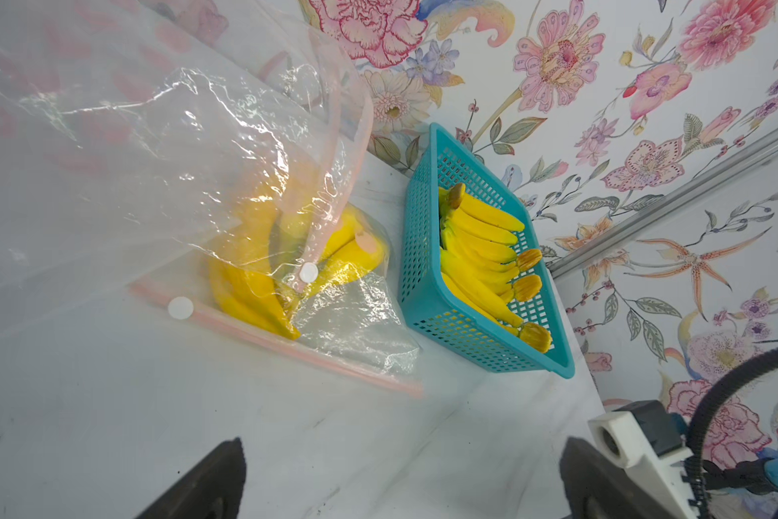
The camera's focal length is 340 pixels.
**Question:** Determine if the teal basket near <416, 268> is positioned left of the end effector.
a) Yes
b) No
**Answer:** b) No

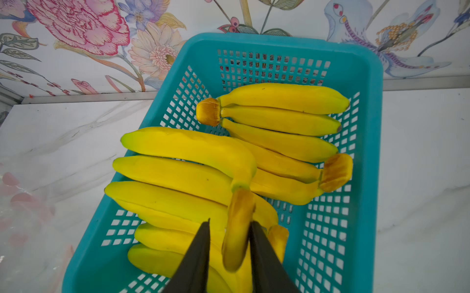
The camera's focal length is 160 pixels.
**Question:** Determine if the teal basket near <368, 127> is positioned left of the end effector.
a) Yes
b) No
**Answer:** b) No

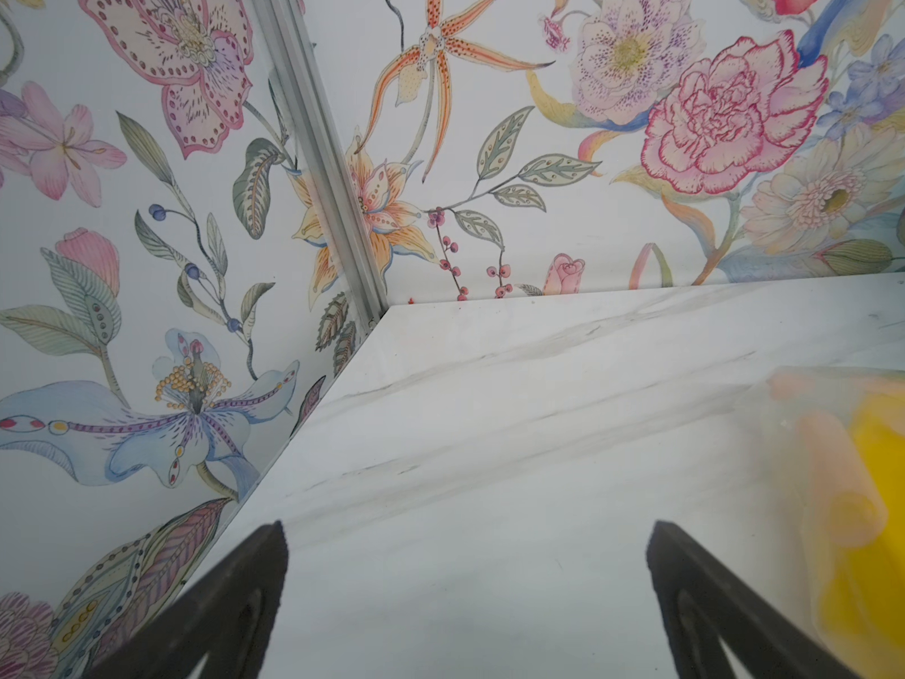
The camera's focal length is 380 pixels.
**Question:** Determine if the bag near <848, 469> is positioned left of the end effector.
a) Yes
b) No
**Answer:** b) No

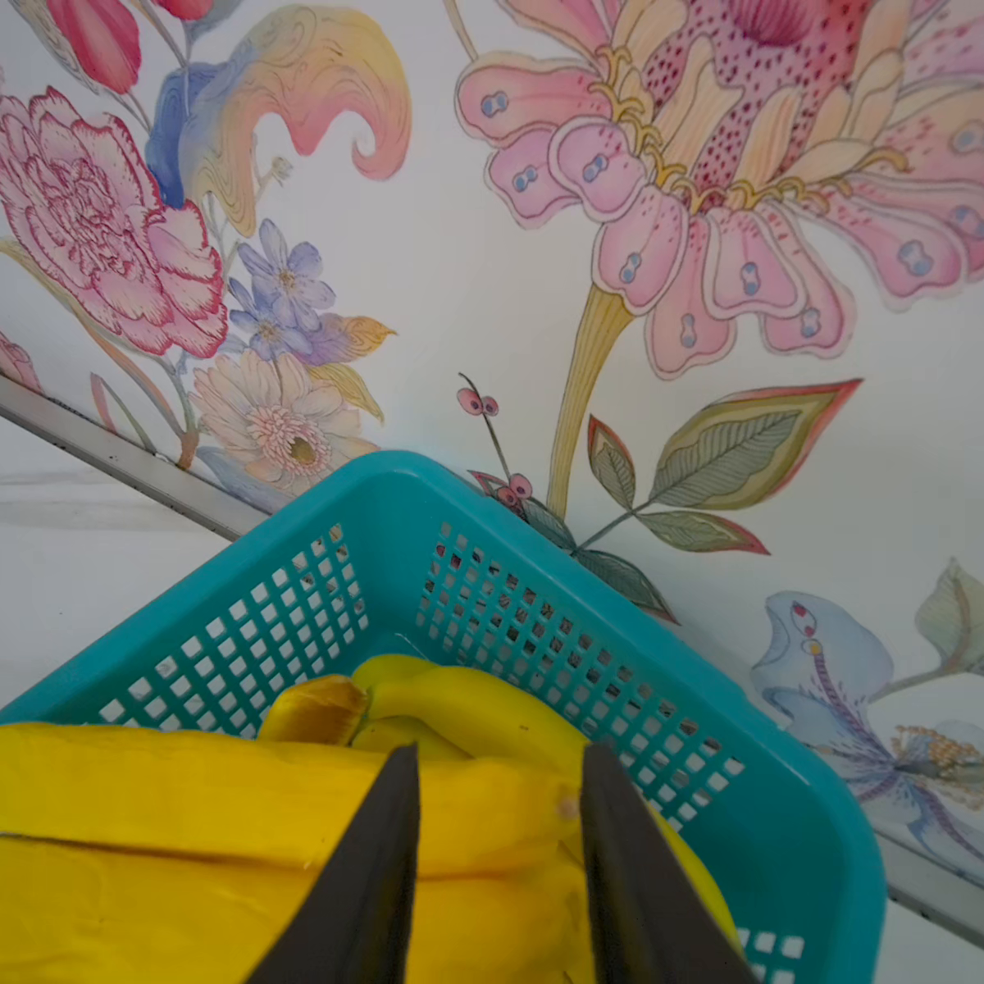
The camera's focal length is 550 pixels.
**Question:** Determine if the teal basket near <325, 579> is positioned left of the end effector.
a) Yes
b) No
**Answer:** a) Yes

